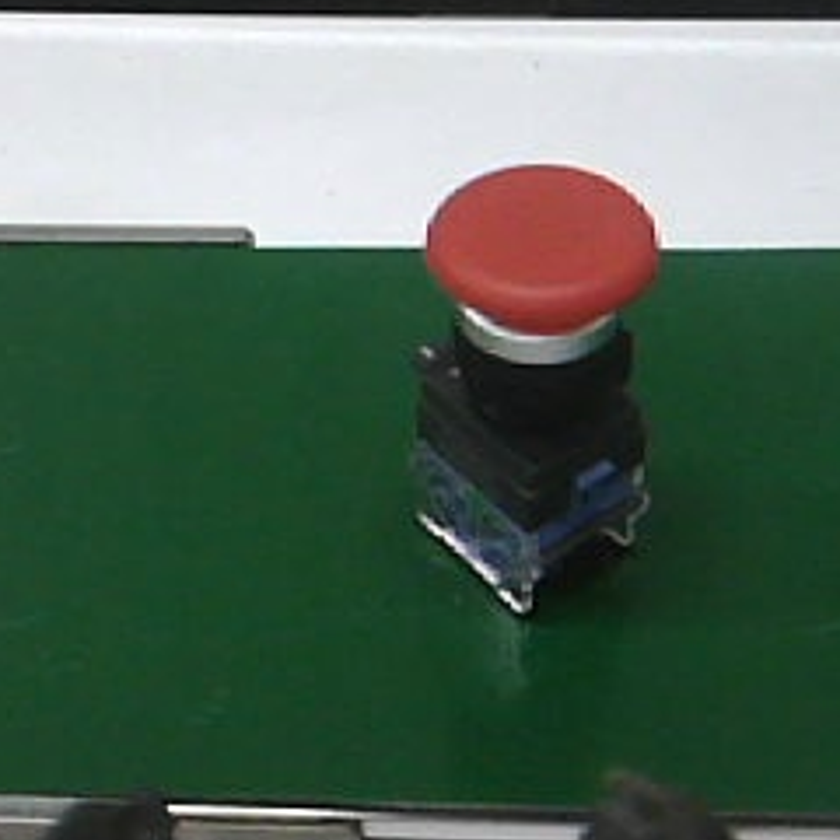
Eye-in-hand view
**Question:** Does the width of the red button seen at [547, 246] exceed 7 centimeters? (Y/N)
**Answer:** N

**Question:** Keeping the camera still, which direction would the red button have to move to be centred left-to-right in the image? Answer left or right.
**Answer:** Left

